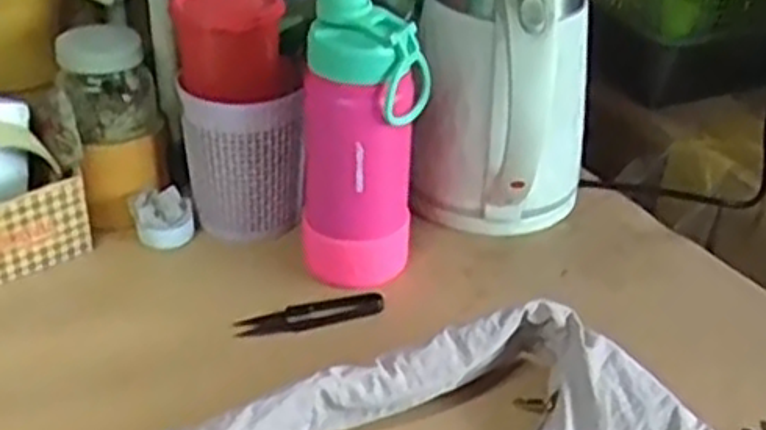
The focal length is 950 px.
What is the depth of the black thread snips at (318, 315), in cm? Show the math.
Edges: (235, 331), (384, 301)
Actual size ≈ 10.4 cm
Apparent size = √((384 − 235)² + (331 − 301)²) = 152 px
Depth = focal length × actual size ÷ apparent size = 950 × 10.4 ÷ 152 = 65.0 cm
